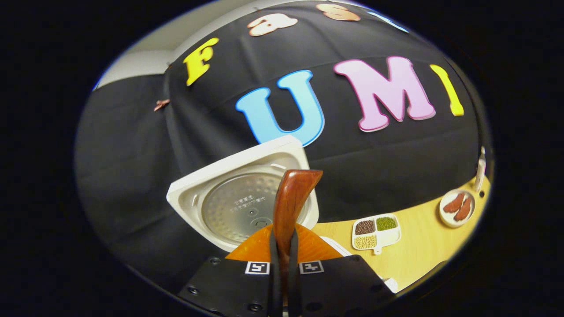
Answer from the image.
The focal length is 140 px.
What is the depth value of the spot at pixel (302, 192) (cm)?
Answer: 10.5 cm
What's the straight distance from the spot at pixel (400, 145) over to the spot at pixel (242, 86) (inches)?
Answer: 25.9 in
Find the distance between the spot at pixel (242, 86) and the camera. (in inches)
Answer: 18.4 in
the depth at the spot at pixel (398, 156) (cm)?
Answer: 39.6 cm
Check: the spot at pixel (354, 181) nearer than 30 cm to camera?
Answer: No
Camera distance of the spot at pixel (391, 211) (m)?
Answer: 0.465 m
